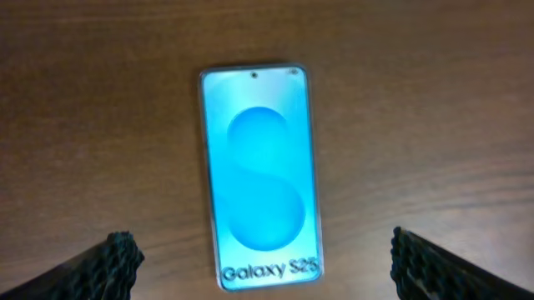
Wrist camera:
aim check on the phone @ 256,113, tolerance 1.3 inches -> Yep.
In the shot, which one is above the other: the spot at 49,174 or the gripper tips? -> The spot at 49,174.
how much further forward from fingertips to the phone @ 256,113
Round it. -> Roughly 10 centimeters.
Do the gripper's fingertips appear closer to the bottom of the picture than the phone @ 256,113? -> Yep.
